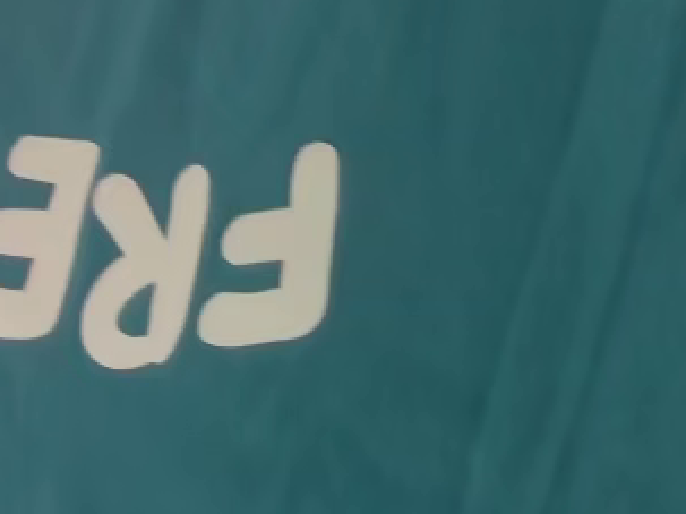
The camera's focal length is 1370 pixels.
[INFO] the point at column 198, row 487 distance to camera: 30.6 cm.
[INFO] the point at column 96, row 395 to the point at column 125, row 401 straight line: 1.0 cm.
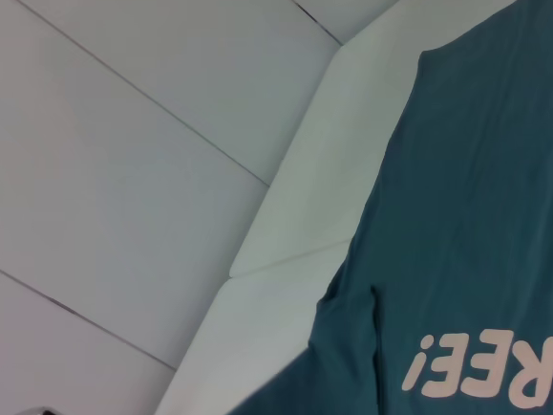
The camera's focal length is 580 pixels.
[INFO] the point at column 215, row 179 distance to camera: 108.4 cm.
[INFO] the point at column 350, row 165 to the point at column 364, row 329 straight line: 34.1 cm.
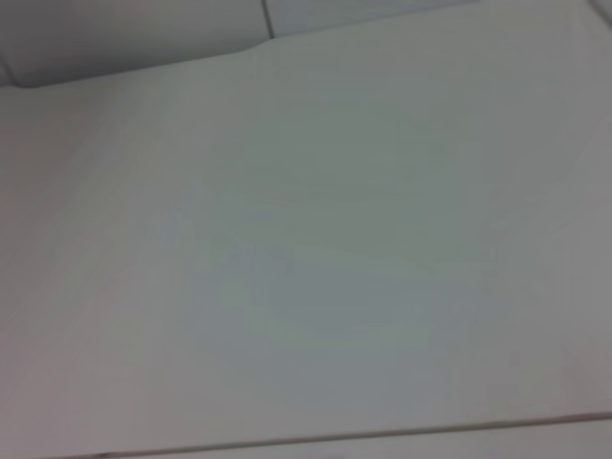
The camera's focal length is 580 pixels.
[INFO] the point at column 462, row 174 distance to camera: 51.1 cm.
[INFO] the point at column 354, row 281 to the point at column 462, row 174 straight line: 15.0 cm.
